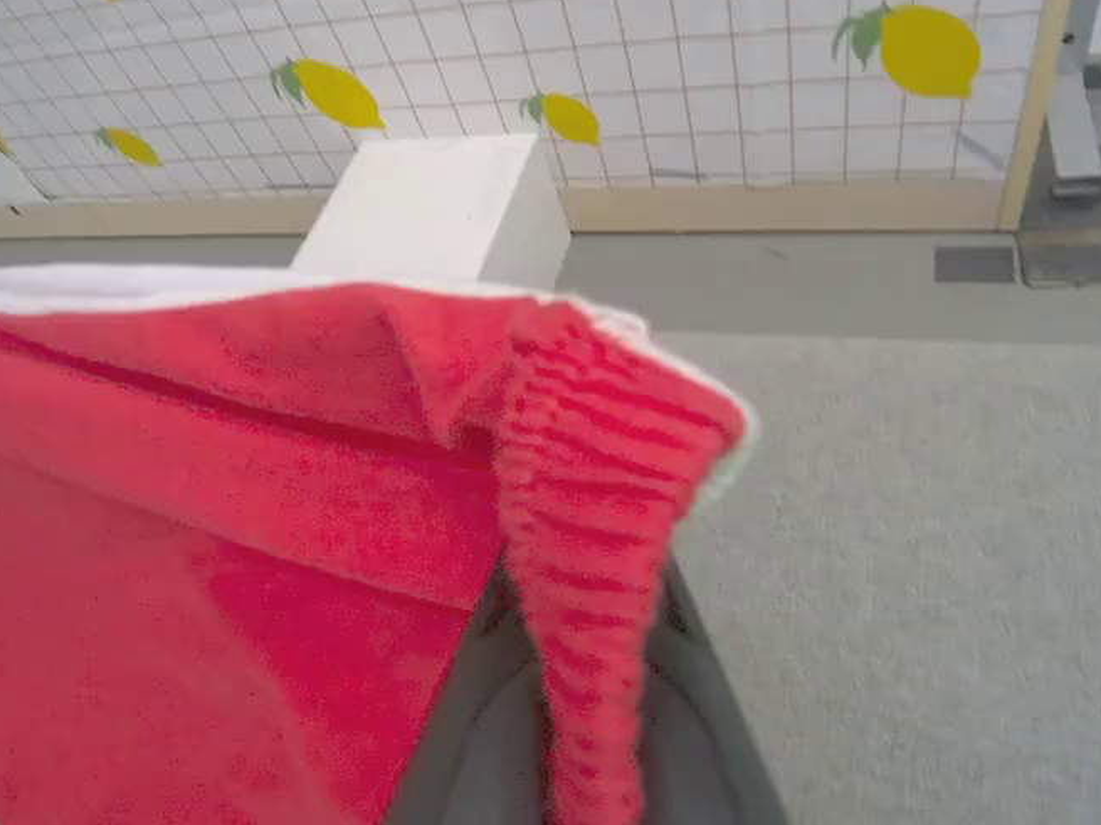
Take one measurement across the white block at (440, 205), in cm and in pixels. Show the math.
True span ≈ 23.2 cm
Endpoints: (329, 199), (563, 213)
Apparent span = √((563 − 329)² + (213 − 199)²) = 234 px
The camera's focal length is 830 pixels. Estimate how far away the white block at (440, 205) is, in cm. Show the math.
Depth = focal length × true span / apparent span = 830 × 23.2 / 234 = 82.3 cm
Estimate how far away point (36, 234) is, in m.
1.15
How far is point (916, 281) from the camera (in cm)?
71.0
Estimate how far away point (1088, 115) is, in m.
0.69
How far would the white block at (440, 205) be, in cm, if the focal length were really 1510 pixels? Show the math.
Depth = focal length × true span / apparent span = 1510 × 23.2 / 234 = 149.7 cm
